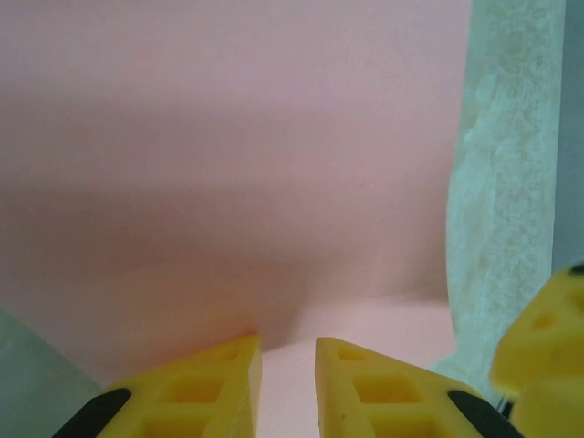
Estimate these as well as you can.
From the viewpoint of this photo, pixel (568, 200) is 50.8 centimetres away.
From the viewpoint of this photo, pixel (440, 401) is 6.0 centimetres away.
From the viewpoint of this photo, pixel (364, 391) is 7.1 centimetres away.
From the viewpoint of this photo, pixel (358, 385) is 6.9 centimetres away.
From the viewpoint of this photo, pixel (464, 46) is 21.6 centimetres away.
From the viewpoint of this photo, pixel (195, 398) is 7.2 centimetres away.
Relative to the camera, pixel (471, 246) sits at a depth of 26.5 centimetres.
